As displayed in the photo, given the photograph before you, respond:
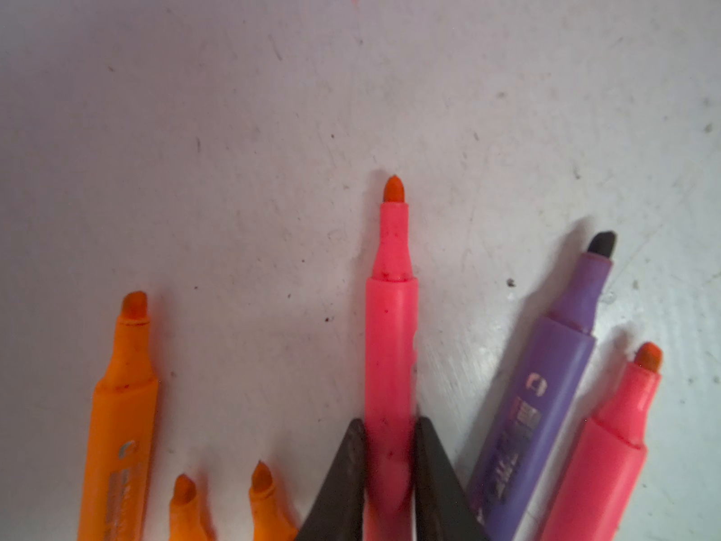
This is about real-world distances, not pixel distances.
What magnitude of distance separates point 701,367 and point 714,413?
0.015 m

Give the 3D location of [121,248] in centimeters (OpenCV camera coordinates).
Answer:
(-7.3, -0.7, 10.1)

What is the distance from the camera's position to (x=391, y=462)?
8.3cm

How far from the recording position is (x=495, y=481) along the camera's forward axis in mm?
85

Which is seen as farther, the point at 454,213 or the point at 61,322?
the point at 61,322

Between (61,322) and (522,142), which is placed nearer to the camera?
(522,142)

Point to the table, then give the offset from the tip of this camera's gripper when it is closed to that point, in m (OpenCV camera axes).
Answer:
[374,93], offset (-0.004, -0.097, -0.009)

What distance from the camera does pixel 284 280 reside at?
0.096m

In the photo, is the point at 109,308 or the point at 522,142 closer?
the point at 522,142

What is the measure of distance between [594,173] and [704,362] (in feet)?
0.212

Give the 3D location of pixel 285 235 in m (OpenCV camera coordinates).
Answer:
(-0.022, -0.010, 0.094)

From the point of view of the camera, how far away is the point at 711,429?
85mm

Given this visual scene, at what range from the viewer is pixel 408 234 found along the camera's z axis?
0.083 m

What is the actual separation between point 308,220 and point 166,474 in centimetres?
9.3

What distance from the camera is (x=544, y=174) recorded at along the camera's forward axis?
0.269 ft

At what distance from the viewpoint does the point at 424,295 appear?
9.1cm

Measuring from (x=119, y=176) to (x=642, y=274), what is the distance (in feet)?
0.521

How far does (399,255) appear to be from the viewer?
0.263 feet
